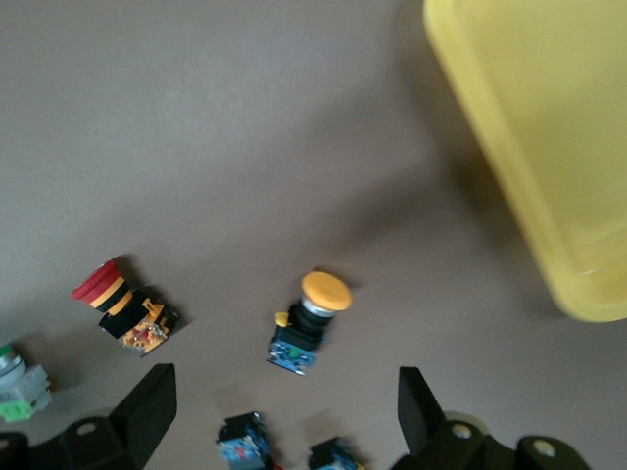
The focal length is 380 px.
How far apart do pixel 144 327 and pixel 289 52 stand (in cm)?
22.7

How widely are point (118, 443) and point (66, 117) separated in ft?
0.803

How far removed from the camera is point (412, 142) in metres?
0.254

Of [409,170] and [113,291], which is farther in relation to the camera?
[113,291]

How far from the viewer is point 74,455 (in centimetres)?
9.5

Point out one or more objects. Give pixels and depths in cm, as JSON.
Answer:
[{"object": "yellow button", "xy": [309, 321], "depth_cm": 27.9}]

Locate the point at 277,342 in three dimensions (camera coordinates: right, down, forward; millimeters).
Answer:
(-29, 81, 289)

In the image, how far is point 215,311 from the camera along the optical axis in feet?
1.035

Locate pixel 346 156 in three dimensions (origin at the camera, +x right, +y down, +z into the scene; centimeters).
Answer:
(2.1, -5.5, 26.1)

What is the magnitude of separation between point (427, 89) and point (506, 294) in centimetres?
16.6

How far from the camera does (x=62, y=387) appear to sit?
35.6 centimetres

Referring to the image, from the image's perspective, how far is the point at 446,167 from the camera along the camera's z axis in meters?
0.259

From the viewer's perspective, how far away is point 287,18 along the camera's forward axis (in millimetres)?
233

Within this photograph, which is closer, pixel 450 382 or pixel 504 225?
pixel 504 225

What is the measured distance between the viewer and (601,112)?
0.239 meters

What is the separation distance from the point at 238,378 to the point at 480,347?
0.211 metres

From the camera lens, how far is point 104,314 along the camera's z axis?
324mm
